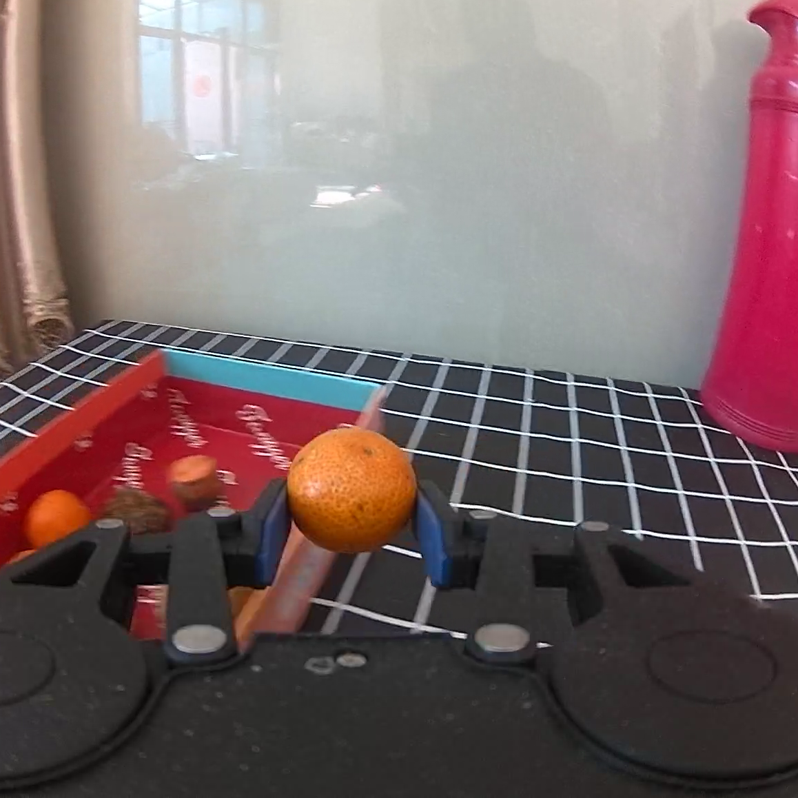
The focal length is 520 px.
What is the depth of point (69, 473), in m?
0.271
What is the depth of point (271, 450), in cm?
34.2
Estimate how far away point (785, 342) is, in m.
0.296
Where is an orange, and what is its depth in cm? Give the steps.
Position in the image: (351, 482)
Endpoints: (287, 489), (415, 489)
Size in pixels = 415 − 287 = 128 px
Physical size ≈ 2.9 cm
Distance from the camera = focal length × physical size / size in pixels = 520 × 2.9 / 128 = 11.8 cm
